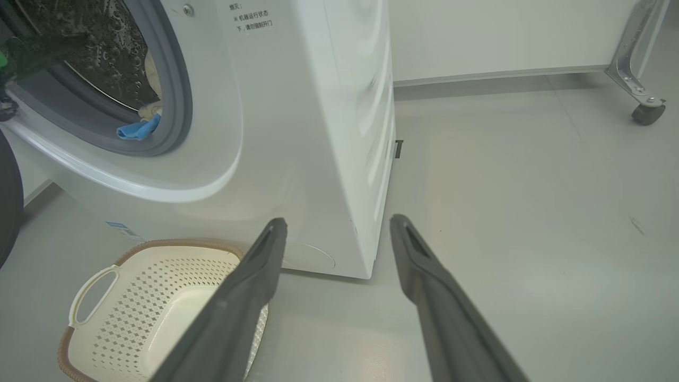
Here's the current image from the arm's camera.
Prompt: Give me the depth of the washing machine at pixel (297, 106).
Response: 218 mm.

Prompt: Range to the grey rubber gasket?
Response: 270 mm.

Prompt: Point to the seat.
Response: No seat visible.

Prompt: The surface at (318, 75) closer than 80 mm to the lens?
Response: Nope.

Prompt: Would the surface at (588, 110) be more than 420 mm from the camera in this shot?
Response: Yep.

